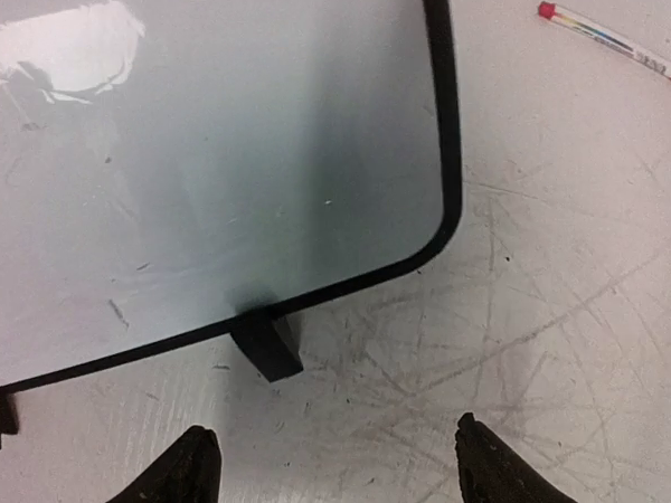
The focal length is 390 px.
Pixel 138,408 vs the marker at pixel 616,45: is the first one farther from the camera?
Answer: Nope.
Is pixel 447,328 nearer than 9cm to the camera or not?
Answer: Nope.
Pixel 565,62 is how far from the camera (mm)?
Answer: Roughly 167mm.
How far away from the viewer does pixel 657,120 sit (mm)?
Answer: Roughly 158mm.
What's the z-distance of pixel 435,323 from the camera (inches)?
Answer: Roughly 6in.
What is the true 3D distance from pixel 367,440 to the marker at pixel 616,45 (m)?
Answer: Roughly 0.26m.
